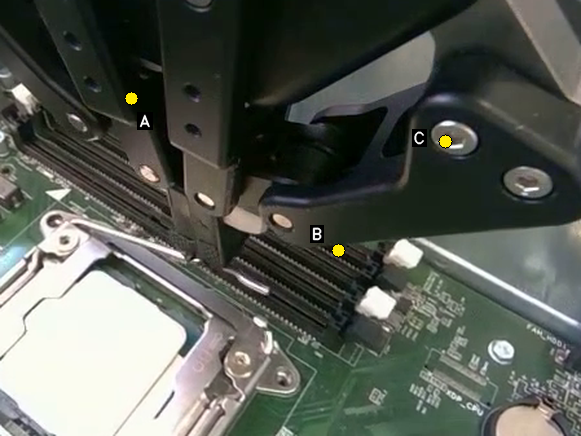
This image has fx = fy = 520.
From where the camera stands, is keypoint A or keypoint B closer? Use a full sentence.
Keypoint A and keypoint B differ in depth, and the closer of them is keypoint A.
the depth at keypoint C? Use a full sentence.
Looking through the camera, keypoint C is about 2.9 inches away.
